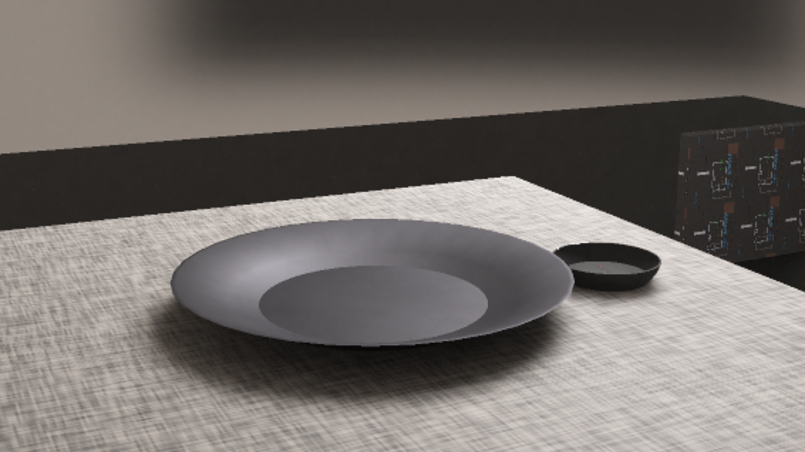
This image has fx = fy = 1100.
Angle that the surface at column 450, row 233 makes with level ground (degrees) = 24
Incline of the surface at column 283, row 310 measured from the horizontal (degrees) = 0
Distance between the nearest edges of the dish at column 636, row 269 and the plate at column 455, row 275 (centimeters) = 1
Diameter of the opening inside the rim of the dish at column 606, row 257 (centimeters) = 8
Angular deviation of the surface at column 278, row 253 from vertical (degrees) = 66
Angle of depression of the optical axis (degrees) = 16
